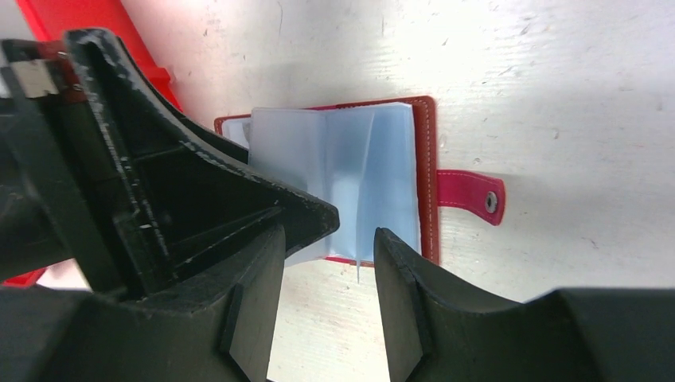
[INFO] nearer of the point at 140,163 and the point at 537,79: the point at 140,163
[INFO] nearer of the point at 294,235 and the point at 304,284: the point at 294,235
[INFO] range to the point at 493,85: 174 mm
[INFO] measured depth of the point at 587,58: 154 mm
